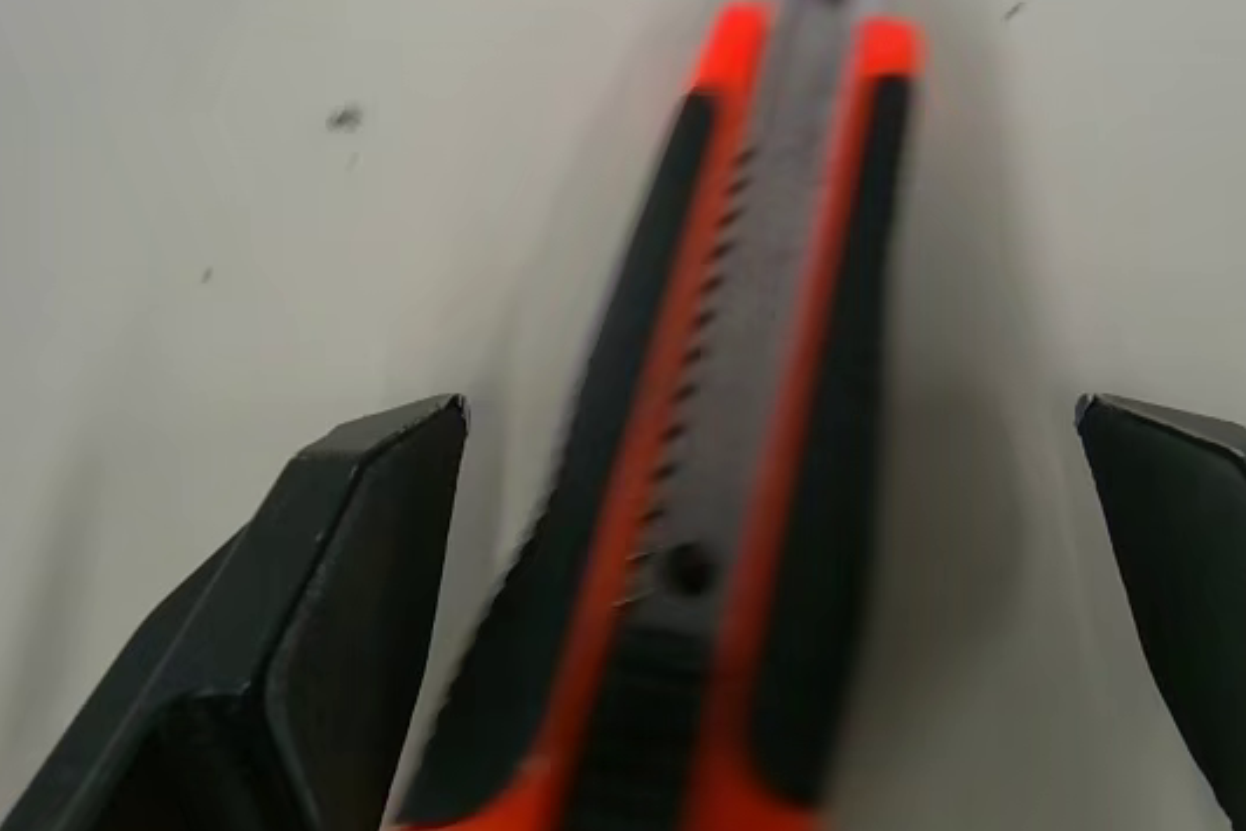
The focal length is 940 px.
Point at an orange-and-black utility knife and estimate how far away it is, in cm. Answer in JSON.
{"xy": [631, 745], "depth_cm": 7.7}
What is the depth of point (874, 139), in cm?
10.6
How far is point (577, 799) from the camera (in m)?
0.07
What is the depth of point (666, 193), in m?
0.11
